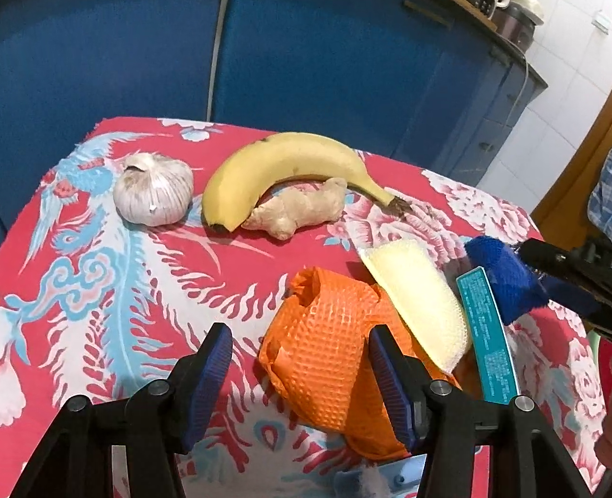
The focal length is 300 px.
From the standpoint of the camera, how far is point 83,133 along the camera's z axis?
0.959ft

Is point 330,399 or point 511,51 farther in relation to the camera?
point 511,51

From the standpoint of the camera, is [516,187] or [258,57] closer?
[258,57]

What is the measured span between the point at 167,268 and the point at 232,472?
0.376 ft

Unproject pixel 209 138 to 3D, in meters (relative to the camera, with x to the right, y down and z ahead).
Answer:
(-0.090, -0.103, 0.253)

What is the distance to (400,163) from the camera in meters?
0.308

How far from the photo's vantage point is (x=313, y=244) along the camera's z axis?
7.77 inches

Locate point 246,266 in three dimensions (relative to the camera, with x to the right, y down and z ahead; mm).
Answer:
(-35, 11, 173)

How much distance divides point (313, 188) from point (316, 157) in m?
0.025

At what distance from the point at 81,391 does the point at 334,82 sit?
524 millimetres

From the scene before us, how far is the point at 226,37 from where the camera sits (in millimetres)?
309

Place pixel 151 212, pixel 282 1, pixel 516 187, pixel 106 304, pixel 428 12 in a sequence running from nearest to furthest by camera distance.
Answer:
pixel 106 304 → pixel 151 212 → pixel 282 1 → pixel 428 12 → pixel 516 187

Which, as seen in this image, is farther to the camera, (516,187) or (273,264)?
(516,187)

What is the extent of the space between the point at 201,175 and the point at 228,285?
0.335 ft

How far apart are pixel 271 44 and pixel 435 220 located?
12.84 inches

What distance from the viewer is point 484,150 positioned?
970mm

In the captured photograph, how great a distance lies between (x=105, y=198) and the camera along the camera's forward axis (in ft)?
0.583

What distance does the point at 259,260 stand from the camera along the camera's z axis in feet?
0.584

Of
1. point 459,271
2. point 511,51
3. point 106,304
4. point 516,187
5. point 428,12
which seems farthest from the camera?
point 516,187

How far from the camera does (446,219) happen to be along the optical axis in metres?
0.262

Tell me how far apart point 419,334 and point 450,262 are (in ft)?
0.326

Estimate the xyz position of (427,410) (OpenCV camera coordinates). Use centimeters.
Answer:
(3.3, 4.3, 6.6)

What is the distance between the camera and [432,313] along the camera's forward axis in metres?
0.157
